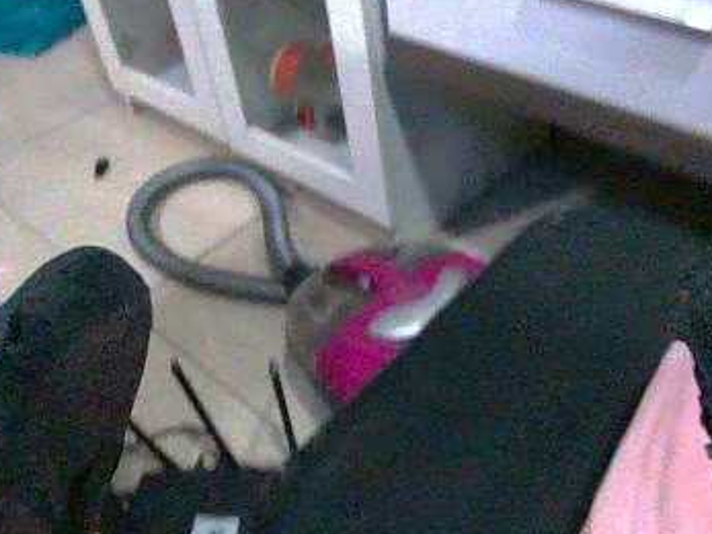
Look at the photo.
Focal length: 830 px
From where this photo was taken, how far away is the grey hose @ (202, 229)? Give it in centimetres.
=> 118.5cm
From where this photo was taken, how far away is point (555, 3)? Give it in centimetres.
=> 70.1cm
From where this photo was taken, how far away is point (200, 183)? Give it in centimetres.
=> 125.8cm
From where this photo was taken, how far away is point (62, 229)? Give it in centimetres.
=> 122.3cm
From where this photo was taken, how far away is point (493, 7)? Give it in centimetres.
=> 75.3cm
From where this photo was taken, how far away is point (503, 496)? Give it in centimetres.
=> 42.2cm
